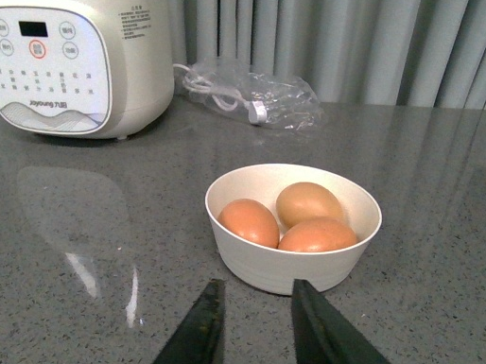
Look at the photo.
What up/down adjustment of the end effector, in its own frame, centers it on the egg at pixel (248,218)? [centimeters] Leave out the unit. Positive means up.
-6.4
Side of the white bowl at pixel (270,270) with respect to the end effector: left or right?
right
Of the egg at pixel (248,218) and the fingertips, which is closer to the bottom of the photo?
The fingertips
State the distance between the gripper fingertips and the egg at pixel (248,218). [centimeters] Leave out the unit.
15.2
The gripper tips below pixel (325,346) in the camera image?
Nope
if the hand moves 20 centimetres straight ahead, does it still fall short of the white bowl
Nope
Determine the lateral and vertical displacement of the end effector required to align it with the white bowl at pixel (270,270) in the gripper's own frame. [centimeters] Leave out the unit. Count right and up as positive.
(2.2, -7.8)
